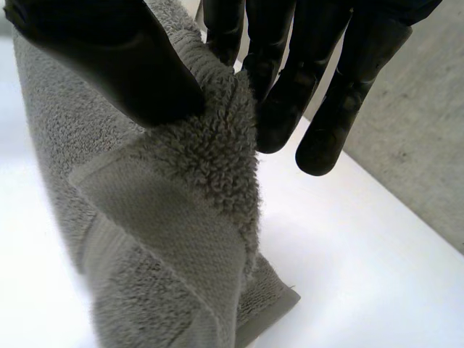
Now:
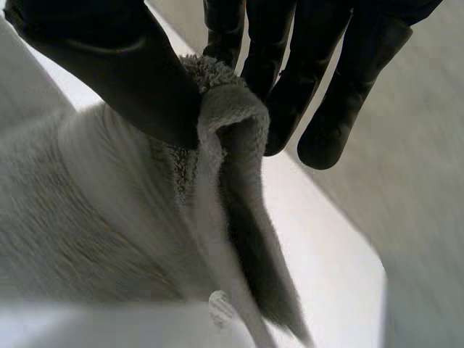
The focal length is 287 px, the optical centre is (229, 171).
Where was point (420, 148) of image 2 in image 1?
out of view
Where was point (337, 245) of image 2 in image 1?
out of view
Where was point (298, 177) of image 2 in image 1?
[451, 256]
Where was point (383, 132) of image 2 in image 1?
out of view
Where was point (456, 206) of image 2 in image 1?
out of view
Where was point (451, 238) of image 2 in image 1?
out of view
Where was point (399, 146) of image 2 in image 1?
out of view
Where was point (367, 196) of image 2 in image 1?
out of view
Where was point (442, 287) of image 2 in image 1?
out of view
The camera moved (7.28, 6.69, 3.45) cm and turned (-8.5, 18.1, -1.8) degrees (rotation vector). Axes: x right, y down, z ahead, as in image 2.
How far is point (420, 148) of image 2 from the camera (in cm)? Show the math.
Same point in image 1: out of view, so can't triangulate
Estimated depth ≈ 50.9 cm
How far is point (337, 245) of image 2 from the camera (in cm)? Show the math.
Same point in image 1: out of view, so can't triangulate
Estimated depth ≈ 53.7 cm
